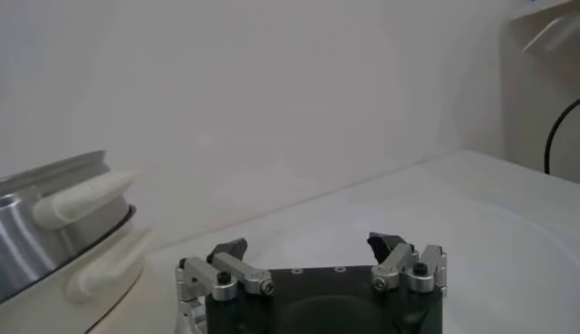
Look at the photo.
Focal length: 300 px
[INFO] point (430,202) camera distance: 0.43 metres.
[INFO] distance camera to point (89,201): 0.24 metres.
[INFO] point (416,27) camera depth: 0.52 metres.
